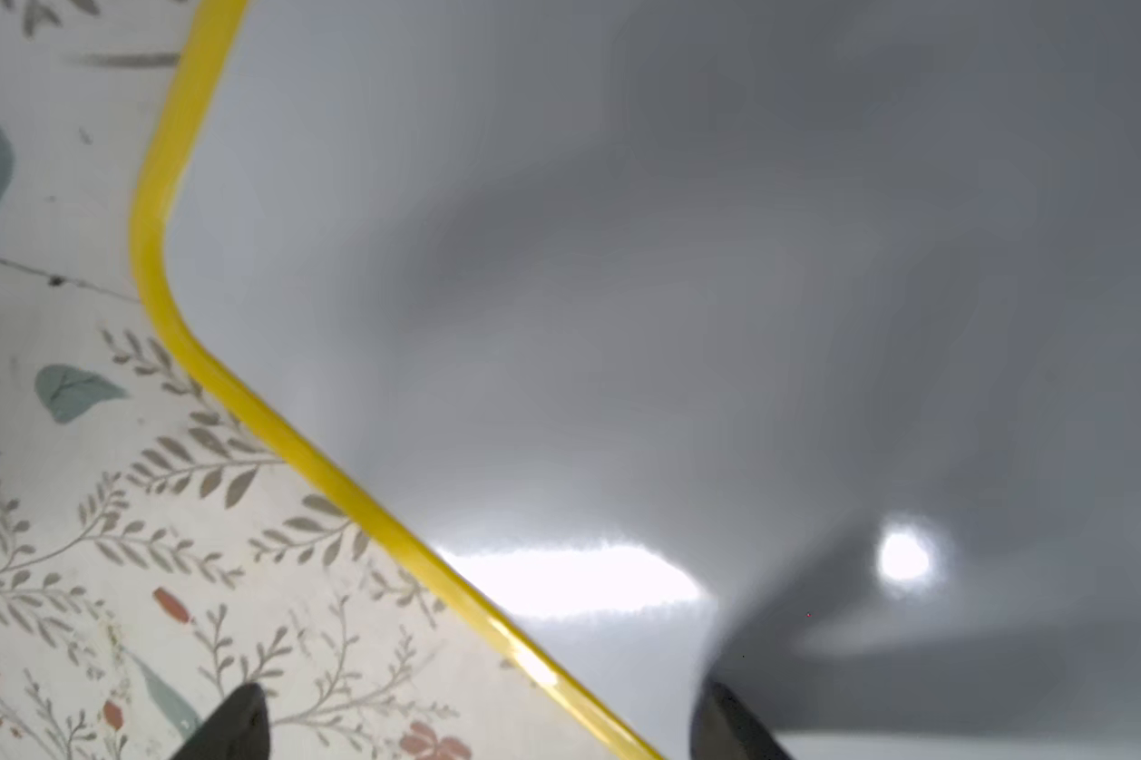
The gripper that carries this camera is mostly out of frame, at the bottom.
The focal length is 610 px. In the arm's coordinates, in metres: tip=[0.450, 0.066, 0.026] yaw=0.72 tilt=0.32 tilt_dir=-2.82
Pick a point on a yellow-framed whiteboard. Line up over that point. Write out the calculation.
Yellow-framed whiteboard: pixel (774, 217)
Where the gripper would land: (516, 649)
Gap right in the image ≈ 0.031 m
Gap up in the image ≈ 0.072 m
Image right, in the arm's axes = (cos(yaw), sin(yaw)) = (cos(0.72), sin(0.72)) = (0.752, 0.659)
Image up, in the arm's axes = (-sin(yaw), cos(yaw)) = (-0.659, 0.752)
Move = gap right · image right + gap up · image up = 0.031 · (0.752, 0.659) + 0.072 · (-0.659, 0.752) = (-0.024, 0.075) m
Goal = tip + move = (0.450, 0.066) + (-0.024, 0.075) = (0.426, 0.141) m
Length of the move = √((-0.024)² + 0.075²) = 0.079 m
Lined up before moving (within 0.02 m)? 0.079 ≥ 0.02, so no
